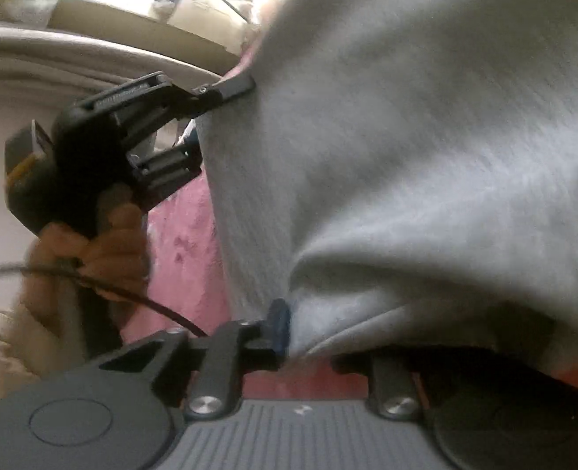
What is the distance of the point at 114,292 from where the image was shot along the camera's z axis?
17.1 cm

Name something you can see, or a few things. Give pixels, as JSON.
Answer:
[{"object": "cable", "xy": [129, 292]}]

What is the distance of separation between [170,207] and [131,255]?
206 millimetres

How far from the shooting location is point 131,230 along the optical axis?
0.612 feet

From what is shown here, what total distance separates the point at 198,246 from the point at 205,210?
33mm

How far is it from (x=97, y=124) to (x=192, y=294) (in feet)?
0.592

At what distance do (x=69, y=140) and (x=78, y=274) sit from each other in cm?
7.8

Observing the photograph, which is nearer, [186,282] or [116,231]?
[116,231]

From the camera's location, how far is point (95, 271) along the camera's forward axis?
6.65 inches

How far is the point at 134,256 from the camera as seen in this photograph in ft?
0.615

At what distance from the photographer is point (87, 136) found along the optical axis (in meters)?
0.150

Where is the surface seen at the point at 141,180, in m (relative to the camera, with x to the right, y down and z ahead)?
(-0.099, -0.036, 0.198)

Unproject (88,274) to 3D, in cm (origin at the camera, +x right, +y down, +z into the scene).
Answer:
(-11.9, 2.3, 16.6)

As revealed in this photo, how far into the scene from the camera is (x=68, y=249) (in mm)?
167

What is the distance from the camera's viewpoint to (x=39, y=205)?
0.158m

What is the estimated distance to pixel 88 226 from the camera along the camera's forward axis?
7.18 inches
